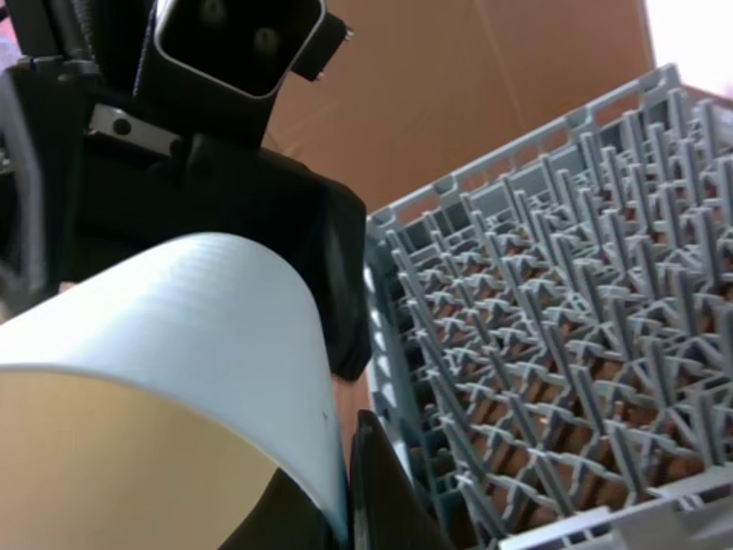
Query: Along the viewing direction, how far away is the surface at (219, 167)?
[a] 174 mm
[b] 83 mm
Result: [a] 174 mm
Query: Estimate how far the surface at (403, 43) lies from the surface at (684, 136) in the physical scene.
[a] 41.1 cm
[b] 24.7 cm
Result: [a] 41.1 cm
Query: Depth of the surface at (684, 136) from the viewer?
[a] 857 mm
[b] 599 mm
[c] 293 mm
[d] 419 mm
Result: [b] 599 mm
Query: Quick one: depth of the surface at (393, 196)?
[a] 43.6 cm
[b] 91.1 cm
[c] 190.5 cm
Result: [b] 91.1 cm
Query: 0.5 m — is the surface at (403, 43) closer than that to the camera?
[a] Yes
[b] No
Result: [b] No
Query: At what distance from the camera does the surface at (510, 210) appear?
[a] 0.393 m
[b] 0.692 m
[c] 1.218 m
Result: [b] 0.692 m
